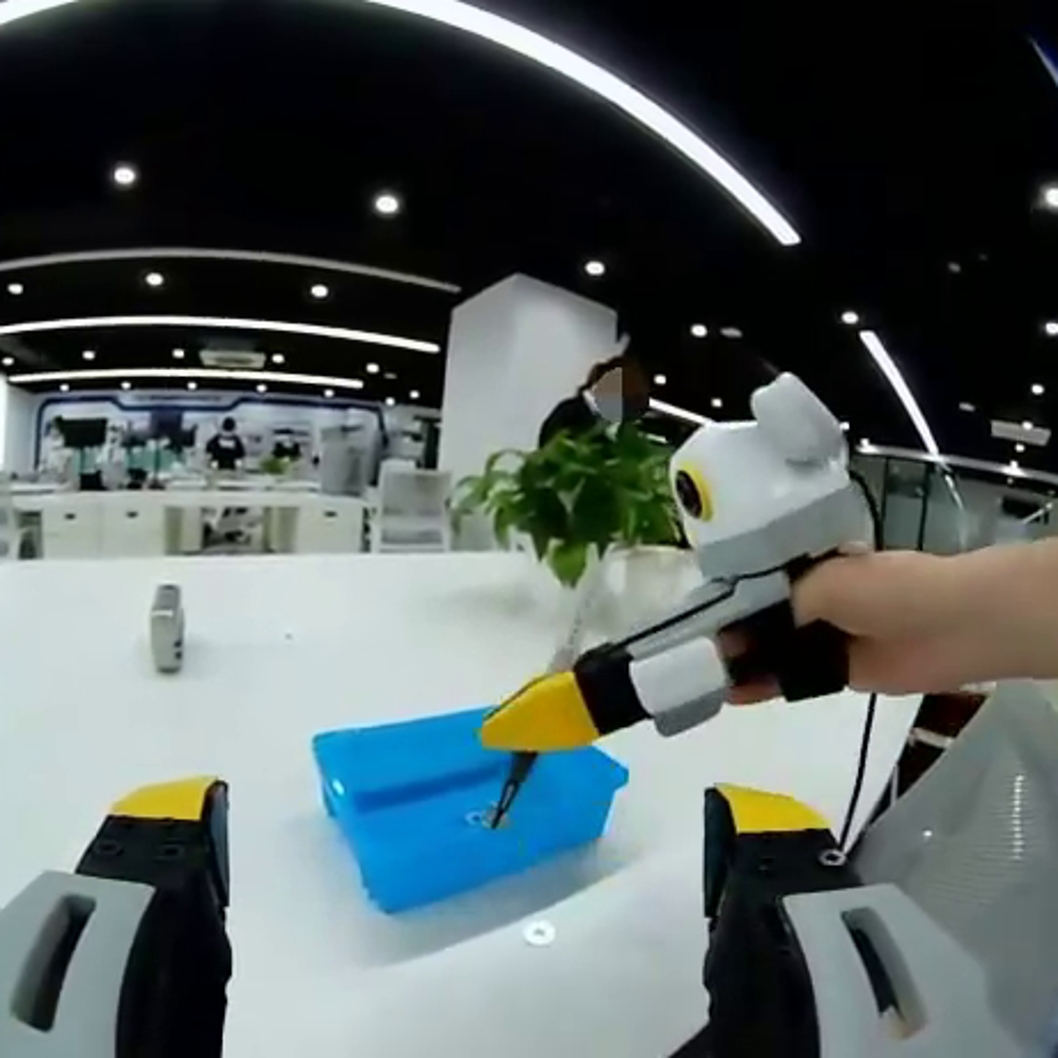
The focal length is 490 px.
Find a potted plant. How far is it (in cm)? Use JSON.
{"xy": [586, 494], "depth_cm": 69.9}
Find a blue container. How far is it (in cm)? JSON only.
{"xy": [411, 788], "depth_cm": 30.9}
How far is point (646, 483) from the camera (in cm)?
71.2
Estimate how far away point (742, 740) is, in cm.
39.4
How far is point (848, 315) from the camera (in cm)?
250.9
